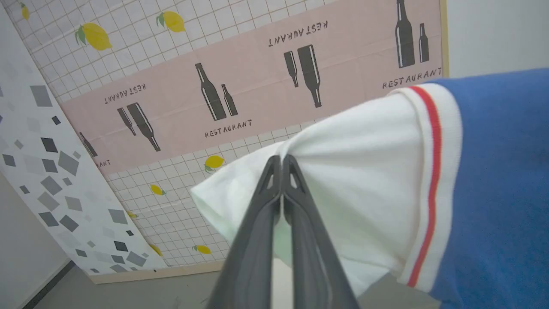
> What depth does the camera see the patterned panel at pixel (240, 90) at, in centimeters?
64.6 centimeters
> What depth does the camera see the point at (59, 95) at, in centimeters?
68.6 centimeters
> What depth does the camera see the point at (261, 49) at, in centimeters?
60.0 centimeters
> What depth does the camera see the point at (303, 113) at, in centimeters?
66.1 centimeters
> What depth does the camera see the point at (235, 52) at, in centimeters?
60.8 centimeters
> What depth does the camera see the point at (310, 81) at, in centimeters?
62.6 centimeters
